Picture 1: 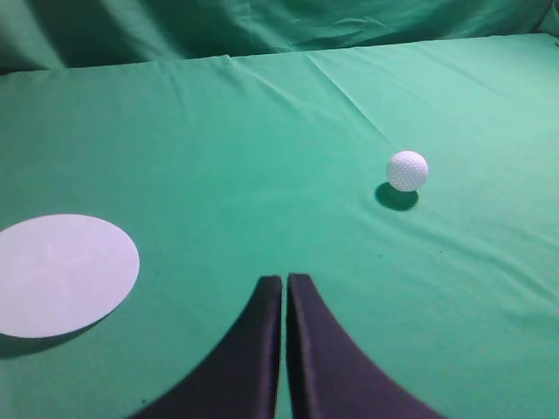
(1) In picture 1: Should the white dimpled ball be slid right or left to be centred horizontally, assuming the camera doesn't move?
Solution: left
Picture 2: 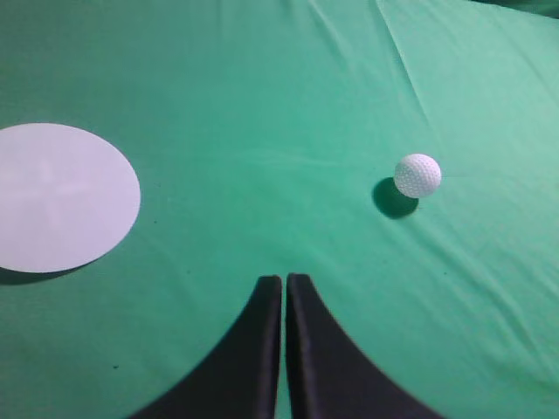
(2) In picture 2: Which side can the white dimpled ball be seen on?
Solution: right
